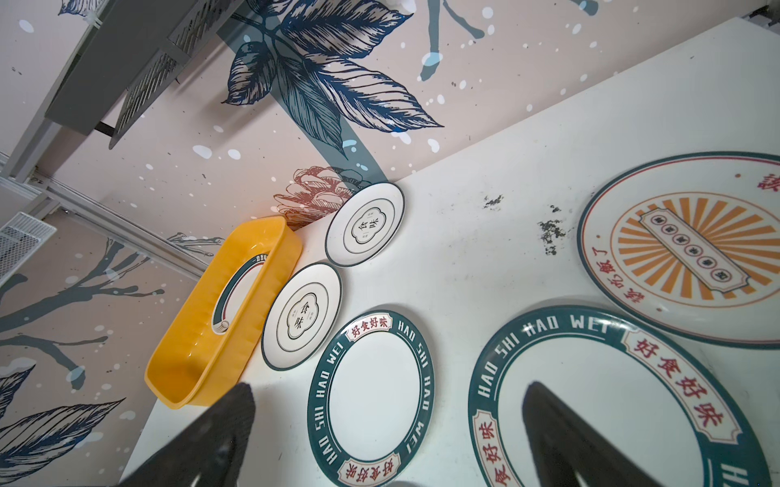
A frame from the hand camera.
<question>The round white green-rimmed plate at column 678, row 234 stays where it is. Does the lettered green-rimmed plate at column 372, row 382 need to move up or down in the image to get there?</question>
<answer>up</answer>
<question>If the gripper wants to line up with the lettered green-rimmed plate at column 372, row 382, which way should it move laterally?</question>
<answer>left</answer>
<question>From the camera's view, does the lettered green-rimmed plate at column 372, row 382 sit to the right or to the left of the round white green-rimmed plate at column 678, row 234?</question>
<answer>left</answer>
